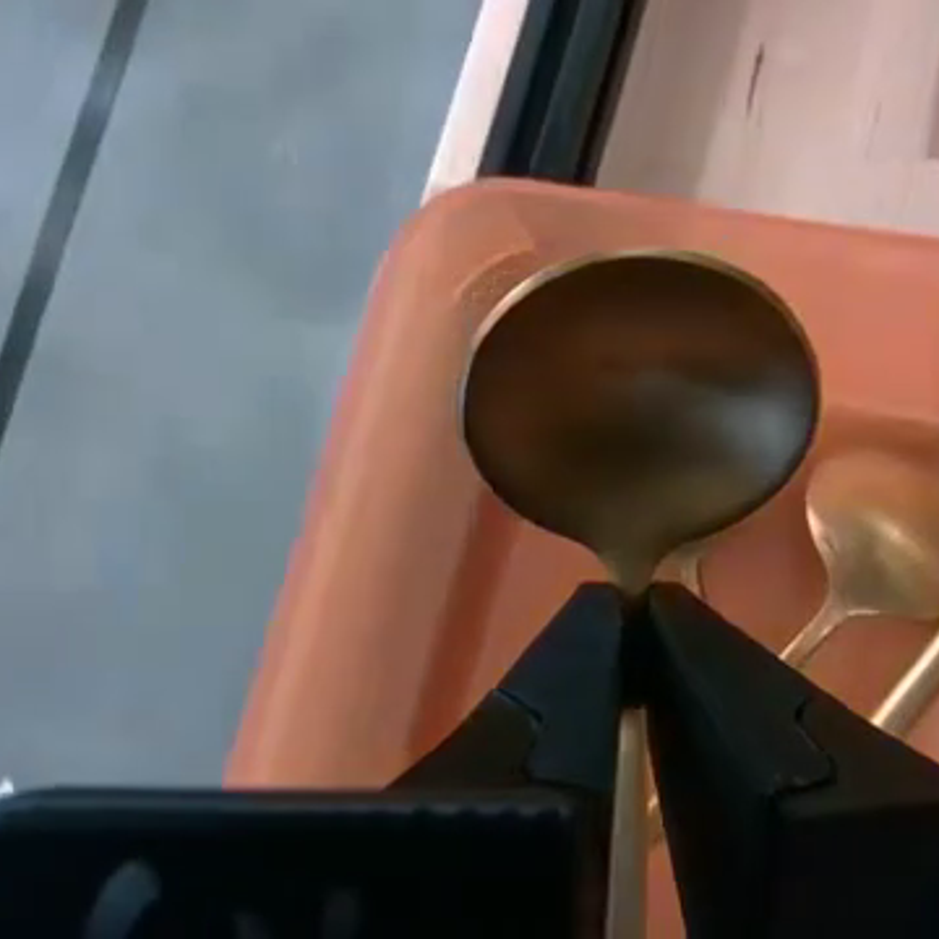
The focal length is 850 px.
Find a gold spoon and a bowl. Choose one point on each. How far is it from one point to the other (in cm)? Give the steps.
Gold spoon: pixel (632, 413), depth ≈ 10.2 cm
Bowl: pixel (499, 606), depth ≈ 18.2 cm
Difference across the image ≈ 4.2 cm
Depth difference = 18.2 - 10.2 = 8.0 cm
Total distance = √(difference across the image² + depth difference²) = √(4.2² + 8.0²) = 9.0 cm
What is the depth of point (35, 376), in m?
1.135
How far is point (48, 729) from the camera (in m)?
1.032
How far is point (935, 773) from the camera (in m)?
0.061
